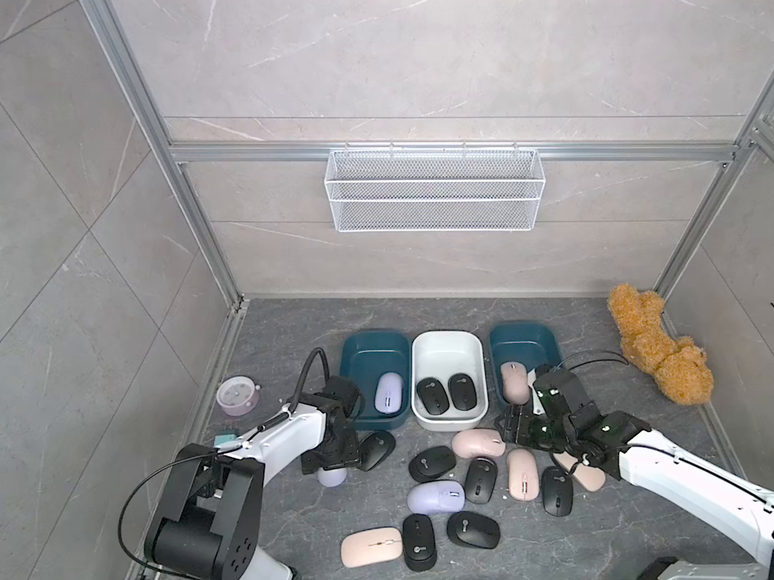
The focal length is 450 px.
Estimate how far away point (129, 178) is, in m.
0.840
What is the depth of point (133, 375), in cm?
85.6
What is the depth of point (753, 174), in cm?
93.7
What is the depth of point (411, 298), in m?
1.234
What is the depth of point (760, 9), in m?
0.764
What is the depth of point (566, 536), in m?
0.835
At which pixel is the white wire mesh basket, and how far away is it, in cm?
(362, 195), 90.3 cm
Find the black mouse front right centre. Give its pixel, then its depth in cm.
(465, 528), 81.7 cm
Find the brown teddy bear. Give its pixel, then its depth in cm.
(682, 371), 96.3 cm
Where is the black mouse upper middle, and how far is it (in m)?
(428, 464), 0.895 m
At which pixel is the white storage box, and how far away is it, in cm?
(450, 375), 104.7 cm
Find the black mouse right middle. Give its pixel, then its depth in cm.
(556, 481), 87.3 cm
